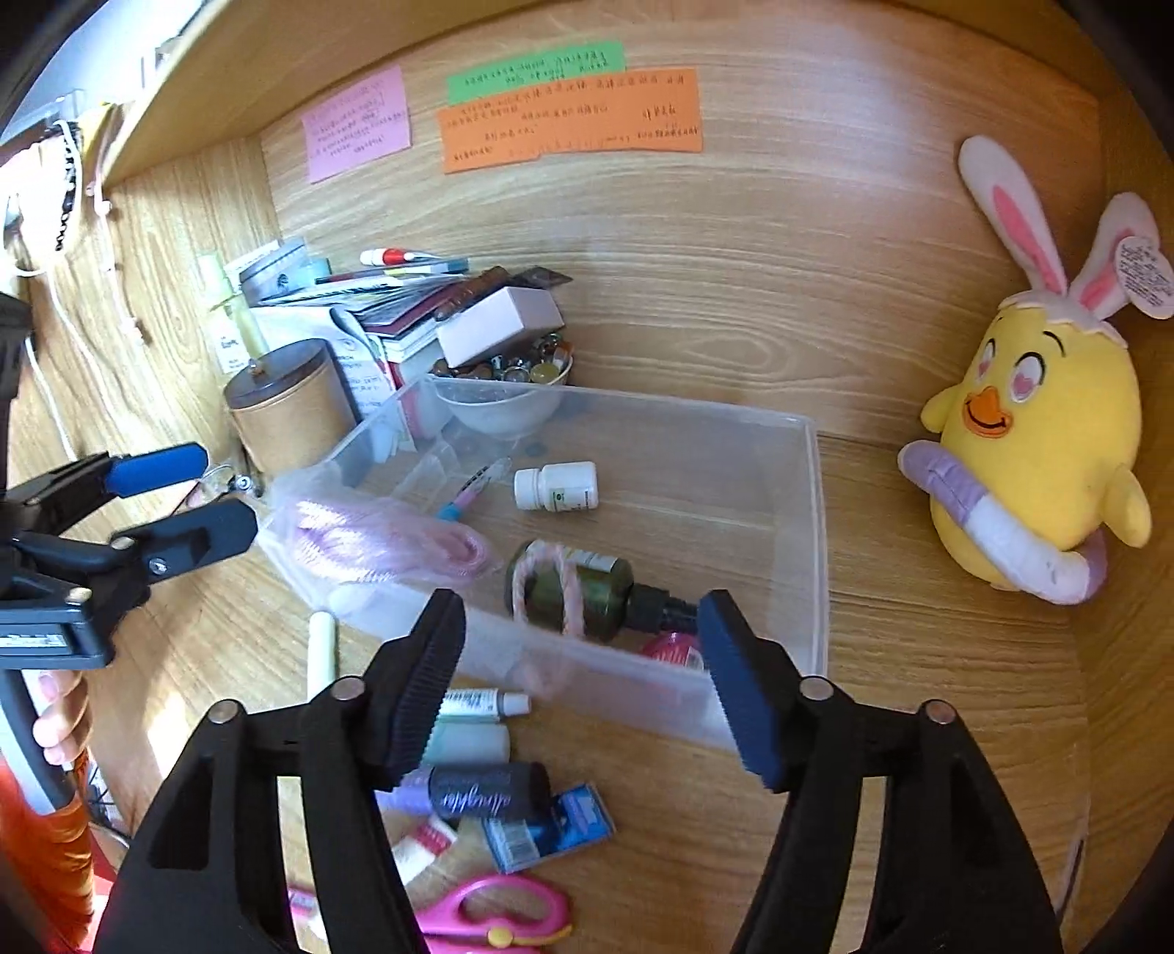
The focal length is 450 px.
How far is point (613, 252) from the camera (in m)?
0.306
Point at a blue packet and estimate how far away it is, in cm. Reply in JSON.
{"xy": [550, 829], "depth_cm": 14.3}
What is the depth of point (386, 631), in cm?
21.2
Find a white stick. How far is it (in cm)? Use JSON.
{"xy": [321, 653], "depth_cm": 21.9}
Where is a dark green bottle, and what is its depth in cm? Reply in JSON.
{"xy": [580, 591], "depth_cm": 18.8}
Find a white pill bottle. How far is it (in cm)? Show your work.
Location: (555, 487)
Opposite edges: (512, 491), (597, 484)
Size in pixels = sqrt((597 - 512)**2 + (491 - 484)**2) = 85 px
Actual size ~ 5.1 cm
Distance = focal length * actual size / size in pixels = 450 * 5.1 / 85 = 27.0 cm
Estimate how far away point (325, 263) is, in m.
0.391
